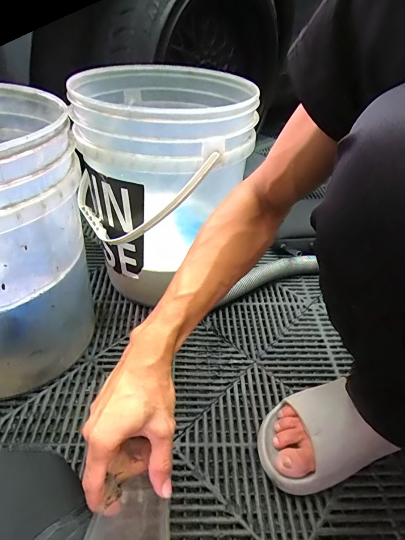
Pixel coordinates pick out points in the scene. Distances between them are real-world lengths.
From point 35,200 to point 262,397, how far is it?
17.12 inches

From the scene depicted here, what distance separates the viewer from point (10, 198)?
34.0 cm

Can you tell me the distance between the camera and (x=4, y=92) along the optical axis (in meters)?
0.474

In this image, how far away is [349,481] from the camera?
1.488 ft

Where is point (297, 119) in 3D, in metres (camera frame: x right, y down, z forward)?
(0.091, -0.144, 0.324)

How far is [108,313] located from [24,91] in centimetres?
39.2

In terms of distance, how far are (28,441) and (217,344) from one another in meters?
0.325

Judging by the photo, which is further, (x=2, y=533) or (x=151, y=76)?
(x=151, y=76)

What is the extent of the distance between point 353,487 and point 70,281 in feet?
1.551

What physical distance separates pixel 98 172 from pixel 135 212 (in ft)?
0.270

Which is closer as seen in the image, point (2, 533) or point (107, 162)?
point (2, 533)

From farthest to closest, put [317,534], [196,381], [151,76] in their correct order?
[151,76] → [196,381] → [317,534]

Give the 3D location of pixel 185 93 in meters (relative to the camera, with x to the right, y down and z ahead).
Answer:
(-0.032, -0.328, 0.633)

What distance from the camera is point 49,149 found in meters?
0.366

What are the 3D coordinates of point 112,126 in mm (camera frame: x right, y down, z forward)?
(-118, -190, 448)

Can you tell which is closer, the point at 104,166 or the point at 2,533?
the point at 2,533

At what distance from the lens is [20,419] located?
0.498 m

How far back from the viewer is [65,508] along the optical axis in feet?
1.091

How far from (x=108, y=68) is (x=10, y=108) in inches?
7.66

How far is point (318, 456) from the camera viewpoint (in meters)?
0.426

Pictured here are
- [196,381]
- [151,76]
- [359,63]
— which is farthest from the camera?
[151,76]

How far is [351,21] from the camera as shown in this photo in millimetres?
239

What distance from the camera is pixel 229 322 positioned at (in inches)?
26.50
